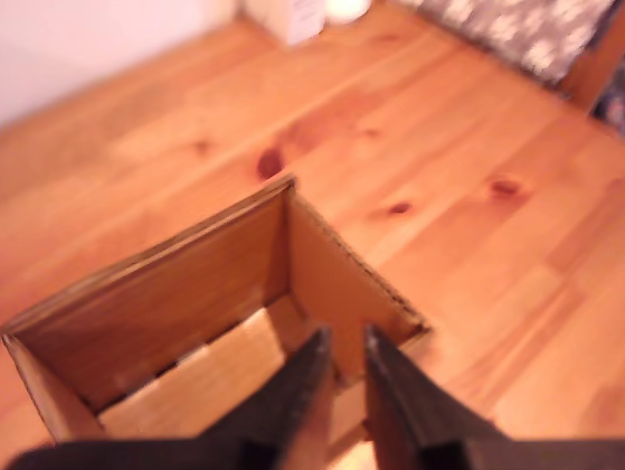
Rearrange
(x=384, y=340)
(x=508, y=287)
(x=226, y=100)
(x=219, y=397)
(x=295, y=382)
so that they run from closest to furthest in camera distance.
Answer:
1. (x=295, y=382)
2. (x=384, y=340)
3. (x=219, y=397)
4. (x=508, y=287)
5. (x=226, y=100)

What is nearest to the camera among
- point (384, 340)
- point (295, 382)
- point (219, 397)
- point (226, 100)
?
point (295, 382)

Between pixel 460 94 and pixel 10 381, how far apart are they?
1.640ft

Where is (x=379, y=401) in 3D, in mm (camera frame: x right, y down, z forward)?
(13, 33, 100)

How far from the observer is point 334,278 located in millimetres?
275

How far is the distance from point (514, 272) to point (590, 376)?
0.10 metres

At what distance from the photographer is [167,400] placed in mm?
345

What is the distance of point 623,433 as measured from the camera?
0.36 m

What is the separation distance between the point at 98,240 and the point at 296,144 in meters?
0.21

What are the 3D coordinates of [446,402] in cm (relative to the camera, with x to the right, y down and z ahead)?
(2.3, 2.9, 8.8)

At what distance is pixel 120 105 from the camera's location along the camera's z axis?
1.773 ft

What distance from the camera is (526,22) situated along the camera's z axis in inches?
22.82

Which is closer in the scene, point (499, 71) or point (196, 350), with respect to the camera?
point (196, 350)

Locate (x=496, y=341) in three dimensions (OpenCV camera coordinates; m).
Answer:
(0.145, 0.084, 0.395)

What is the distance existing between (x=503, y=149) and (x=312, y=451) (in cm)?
47.9

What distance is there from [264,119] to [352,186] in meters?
0.13

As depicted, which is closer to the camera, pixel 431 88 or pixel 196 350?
pixel 196 350

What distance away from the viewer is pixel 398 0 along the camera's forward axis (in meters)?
0.67

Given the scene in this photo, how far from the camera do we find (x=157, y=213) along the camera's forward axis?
1.513ft

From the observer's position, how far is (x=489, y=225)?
18.04 inches

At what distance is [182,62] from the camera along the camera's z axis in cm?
58.3

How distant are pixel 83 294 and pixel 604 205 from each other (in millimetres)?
454

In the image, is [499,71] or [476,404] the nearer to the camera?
[476,404]
